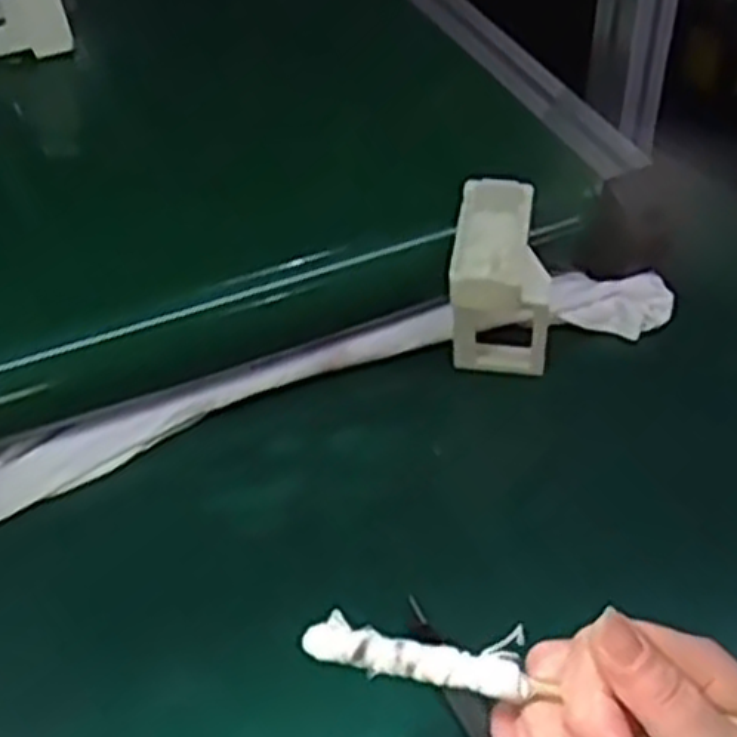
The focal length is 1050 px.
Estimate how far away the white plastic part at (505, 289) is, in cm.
62.3
